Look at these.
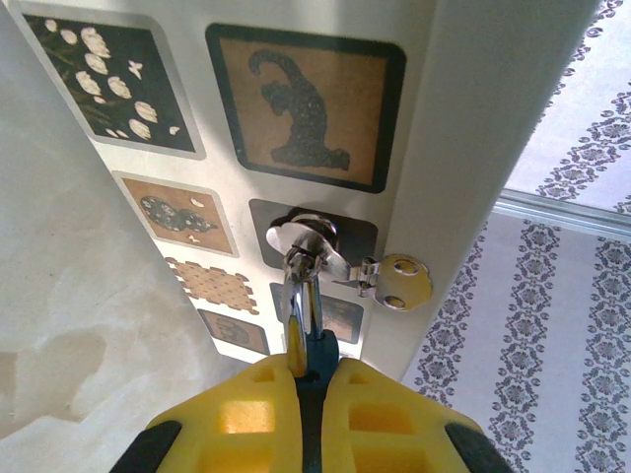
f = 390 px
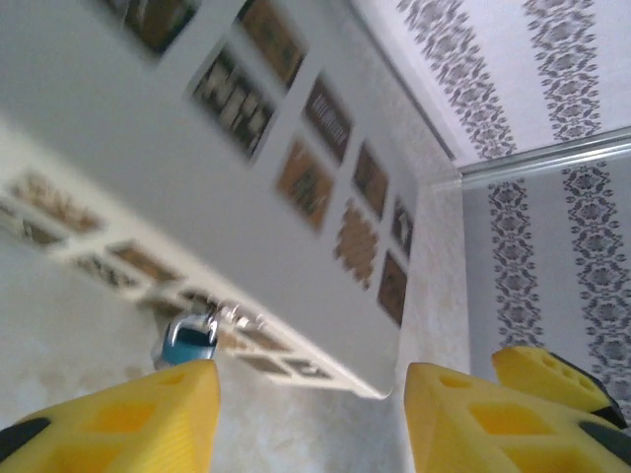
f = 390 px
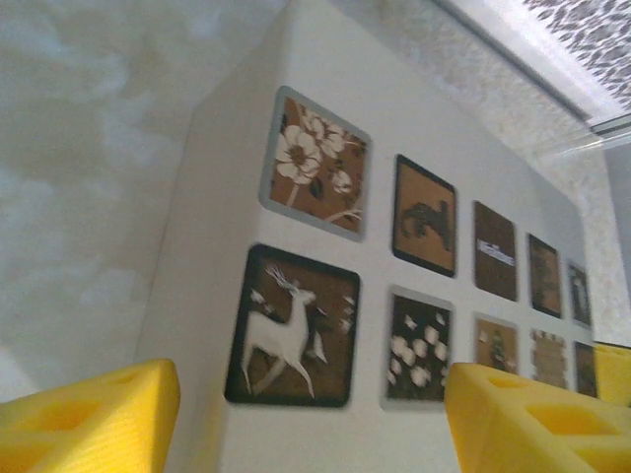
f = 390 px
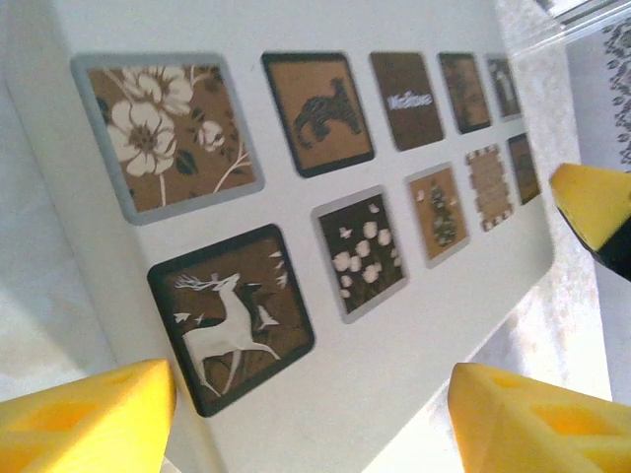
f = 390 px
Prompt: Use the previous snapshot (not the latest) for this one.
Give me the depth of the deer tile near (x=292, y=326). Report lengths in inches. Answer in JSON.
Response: {"answer_in": 4.0}

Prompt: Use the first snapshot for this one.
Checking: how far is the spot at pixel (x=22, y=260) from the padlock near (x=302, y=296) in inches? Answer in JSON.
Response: {"answer_in": 2.4}

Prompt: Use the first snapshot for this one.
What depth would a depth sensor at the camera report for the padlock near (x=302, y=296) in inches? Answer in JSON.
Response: {"answer_in": 3.3}

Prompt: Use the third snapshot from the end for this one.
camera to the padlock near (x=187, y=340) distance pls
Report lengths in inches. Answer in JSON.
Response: {"answer_in": 7.3}

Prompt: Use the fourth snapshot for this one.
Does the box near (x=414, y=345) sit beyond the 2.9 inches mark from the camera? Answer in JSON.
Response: {"answer": true}

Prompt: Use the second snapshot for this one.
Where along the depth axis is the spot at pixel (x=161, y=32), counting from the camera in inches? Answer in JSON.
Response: {"answer_in": 5.1}

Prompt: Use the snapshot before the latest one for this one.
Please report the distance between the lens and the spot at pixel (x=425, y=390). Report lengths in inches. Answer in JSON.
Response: {"answer_in": 5.1}

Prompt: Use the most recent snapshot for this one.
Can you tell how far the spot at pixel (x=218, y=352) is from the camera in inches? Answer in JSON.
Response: {"answer_in": 3.8}

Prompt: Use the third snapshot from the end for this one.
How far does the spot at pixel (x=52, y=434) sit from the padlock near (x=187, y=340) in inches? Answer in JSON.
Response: {"answer_in": 5.0}

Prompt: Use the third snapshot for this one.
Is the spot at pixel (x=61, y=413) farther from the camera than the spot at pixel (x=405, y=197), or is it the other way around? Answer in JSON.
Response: {"answer": "spot at pixel (x=405, y=197)"}

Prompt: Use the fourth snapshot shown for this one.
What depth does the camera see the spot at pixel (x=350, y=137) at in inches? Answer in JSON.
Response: {"answer_in": 5.3}

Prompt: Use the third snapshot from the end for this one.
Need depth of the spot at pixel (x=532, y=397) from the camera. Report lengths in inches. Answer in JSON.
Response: {"answer_in": 2.9}

